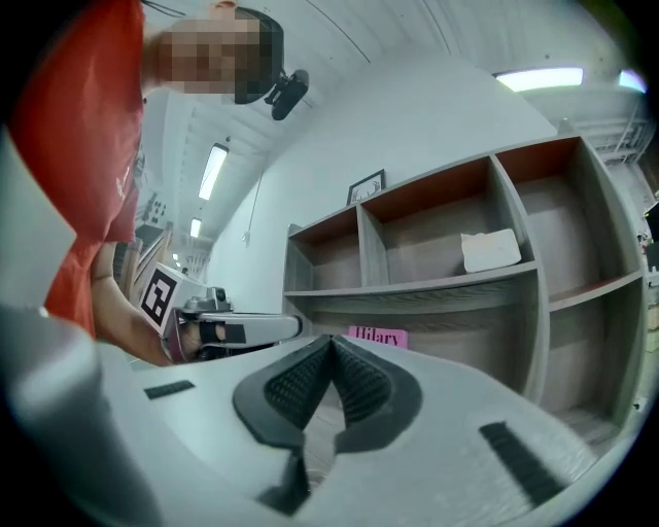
Prompt: What's the range from the camera to the spot at pixel (263, 245)? Write numbers in words.
Response: forty-three inches

Prompt: Of the spot at pixel (404, 218) and the spot at pixel (273, 126), which one is farther from the camera?
Response: the spot at pixel (273, 126)

Prompt: Where in the image can you see a pink book?
Response: (378, 337)

